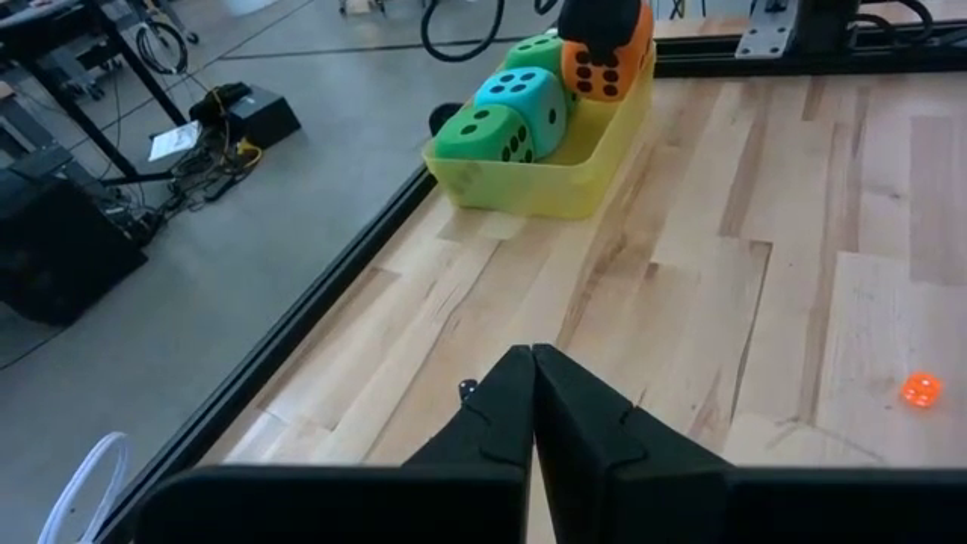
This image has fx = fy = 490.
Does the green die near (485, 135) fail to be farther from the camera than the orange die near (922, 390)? no
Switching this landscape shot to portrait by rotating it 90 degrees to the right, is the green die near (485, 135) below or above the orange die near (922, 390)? above
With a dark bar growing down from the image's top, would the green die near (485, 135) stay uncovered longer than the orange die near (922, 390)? no
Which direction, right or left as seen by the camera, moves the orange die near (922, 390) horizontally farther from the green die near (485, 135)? right
